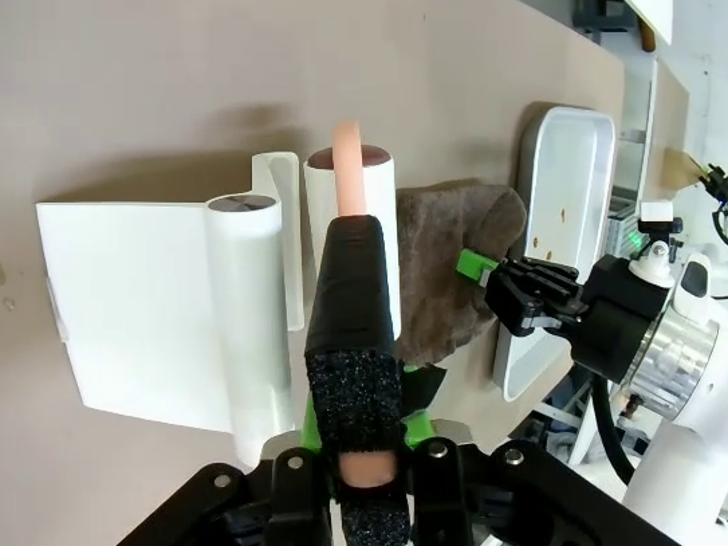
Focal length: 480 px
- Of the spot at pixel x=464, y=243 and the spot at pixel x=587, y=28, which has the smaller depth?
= spot at pixel x=464, y=243
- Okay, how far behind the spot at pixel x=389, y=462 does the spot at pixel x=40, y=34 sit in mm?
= 43
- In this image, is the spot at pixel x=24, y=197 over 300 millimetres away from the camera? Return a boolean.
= false
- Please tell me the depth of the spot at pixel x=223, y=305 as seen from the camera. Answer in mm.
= 159
